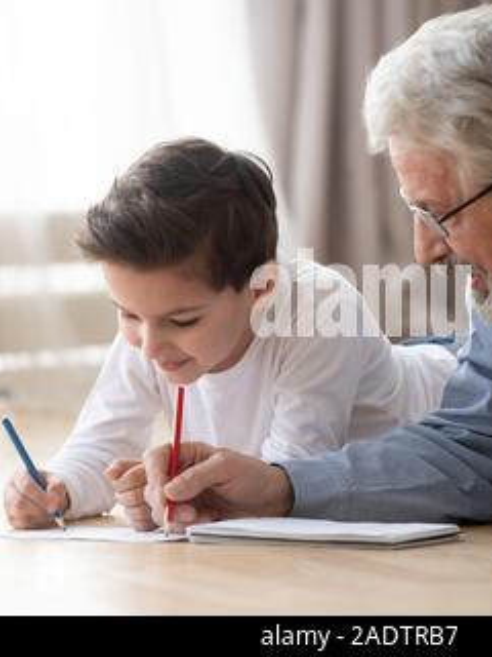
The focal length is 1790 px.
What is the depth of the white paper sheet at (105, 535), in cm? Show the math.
Endpoints: (2, 532), (187, 538)
Physical size ≈ 23.7 cm
Size in pixels = √((187 − 2)² + (538 − 532)²) = 185 px
Depth = focal length × physical size / size in pixels = 1790 × 23.7 / 185 = 229.3 cm
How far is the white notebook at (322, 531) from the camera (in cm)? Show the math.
Endpoints: (190, 528), (453, 536)
Physical size ≈ 31.2 cm
Size in pixels = √((453 − 190)² + (536 − 528)²) = 263 px
Depth = focal length × physical size / size in pixels = 1790 × 31.2 / 263 = 212.3 cm
